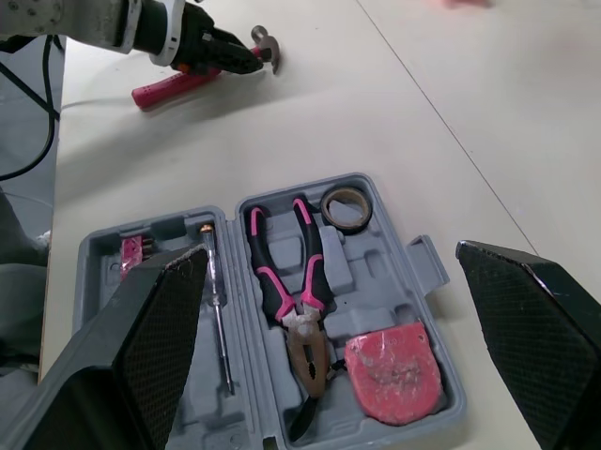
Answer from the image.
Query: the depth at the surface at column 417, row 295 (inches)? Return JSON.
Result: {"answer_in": 10.4}
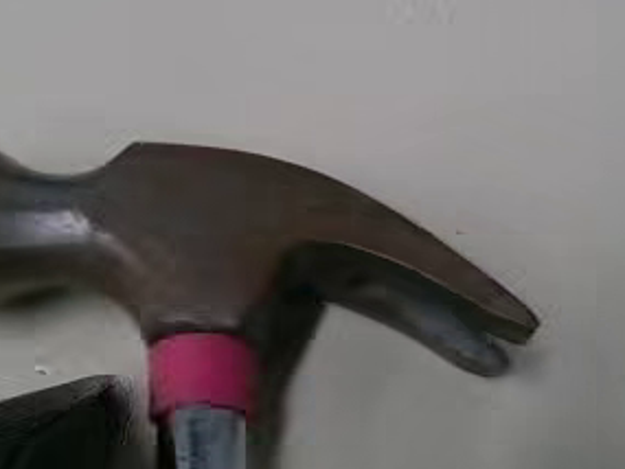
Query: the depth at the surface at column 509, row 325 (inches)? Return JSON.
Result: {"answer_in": 4.1}
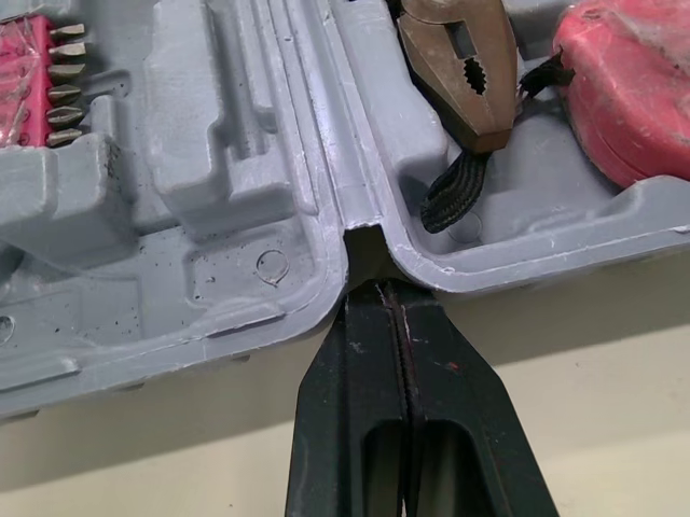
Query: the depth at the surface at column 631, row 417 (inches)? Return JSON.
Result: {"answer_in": 3.5}
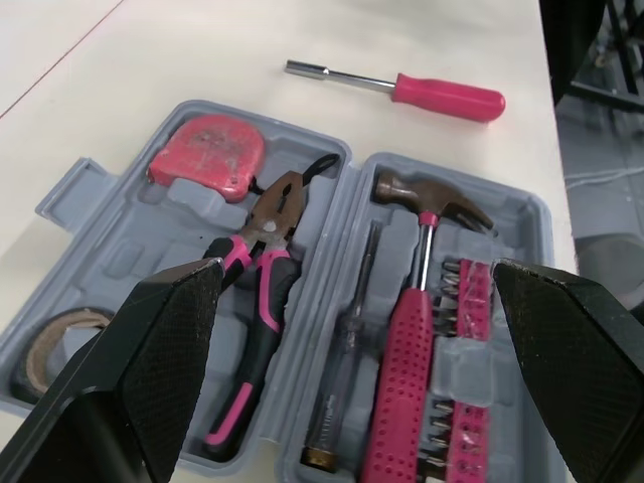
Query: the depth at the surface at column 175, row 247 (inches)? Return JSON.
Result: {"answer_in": 8.3}
